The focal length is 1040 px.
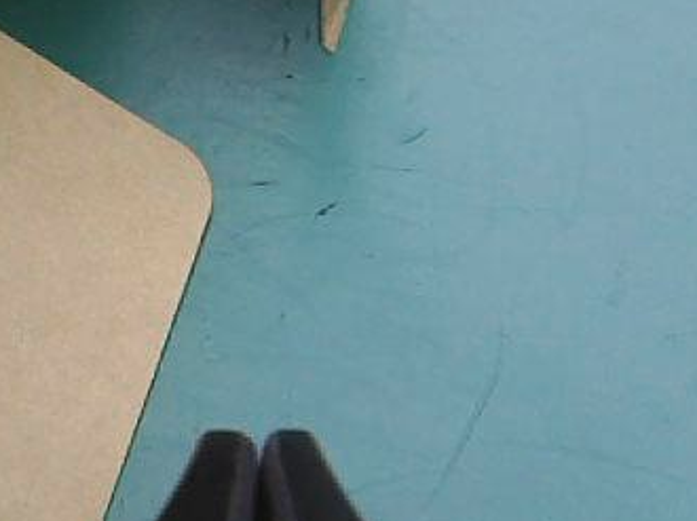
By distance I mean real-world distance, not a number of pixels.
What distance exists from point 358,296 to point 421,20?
0.087 m

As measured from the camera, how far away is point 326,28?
29.1 centimetres

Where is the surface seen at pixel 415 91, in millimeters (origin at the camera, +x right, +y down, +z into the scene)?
(18, -47, 292)

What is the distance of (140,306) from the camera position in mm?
260

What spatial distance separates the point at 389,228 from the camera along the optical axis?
275 mm

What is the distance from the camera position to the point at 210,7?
0.297 m

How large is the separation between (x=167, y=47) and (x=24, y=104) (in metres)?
0.043

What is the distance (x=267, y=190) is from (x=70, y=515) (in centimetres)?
9.6

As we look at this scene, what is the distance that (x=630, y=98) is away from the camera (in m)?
0.297

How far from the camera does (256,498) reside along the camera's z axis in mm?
101

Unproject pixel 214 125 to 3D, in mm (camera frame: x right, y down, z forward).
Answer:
(-37, -37, 282)

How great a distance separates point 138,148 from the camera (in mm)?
277

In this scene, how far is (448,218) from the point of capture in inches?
10.93

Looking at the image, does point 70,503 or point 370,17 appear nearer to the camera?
point 70,503

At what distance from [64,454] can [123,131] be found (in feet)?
0.290

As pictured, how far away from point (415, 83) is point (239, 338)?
0.089m

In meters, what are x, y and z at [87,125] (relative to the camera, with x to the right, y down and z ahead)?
(-0.071, -0.037, 0.278)

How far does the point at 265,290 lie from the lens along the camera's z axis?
0.265 meters

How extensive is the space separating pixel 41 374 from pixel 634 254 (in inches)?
6.06
